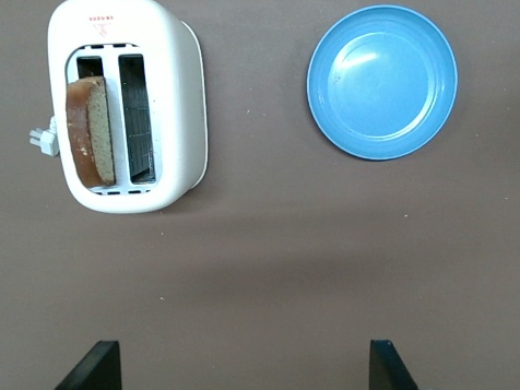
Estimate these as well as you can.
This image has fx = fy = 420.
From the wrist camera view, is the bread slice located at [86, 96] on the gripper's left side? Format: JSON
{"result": true}
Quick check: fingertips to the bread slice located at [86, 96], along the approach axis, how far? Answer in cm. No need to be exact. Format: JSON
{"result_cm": 22}
